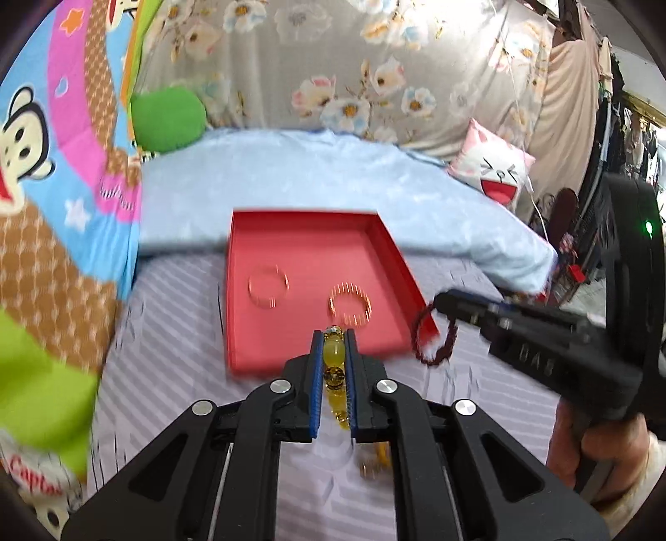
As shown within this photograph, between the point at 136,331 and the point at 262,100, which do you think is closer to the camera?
the point at 136,331

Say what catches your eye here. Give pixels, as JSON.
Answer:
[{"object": "translucent yellow bead bracelet", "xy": [334, 352]}]

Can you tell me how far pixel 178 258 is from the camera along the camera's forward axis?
0.373 metres

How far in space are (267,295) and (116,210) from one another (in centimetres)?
34.7

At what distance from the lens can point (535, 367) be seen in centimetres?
7.3

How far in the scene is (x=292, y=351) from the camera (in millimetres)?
286

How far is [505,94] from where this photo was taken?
80.7 centimetres

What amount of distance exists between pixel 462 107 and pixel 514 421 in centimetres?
128.3

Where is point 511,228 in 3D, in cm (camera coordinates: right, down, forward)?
(61.0, -14.5, 71.4)

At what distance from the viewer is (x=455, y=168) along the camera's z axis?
1.024 metres

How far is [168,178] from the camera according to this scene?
0.518 meters

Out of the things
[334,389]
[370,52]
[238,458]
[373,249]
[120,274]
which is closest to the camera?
[238,458]

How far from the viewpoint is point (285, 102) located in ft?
2.935

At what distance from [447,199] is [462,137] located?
0.611 metres

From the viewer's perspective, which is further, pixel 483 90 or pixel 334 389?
pixel 483 90

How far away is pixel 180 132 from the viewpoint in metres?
0.705

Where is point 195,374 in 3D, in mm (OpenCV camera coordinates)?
(-152, 115, 238)

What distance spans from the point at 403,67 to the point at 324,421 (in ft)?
4.009
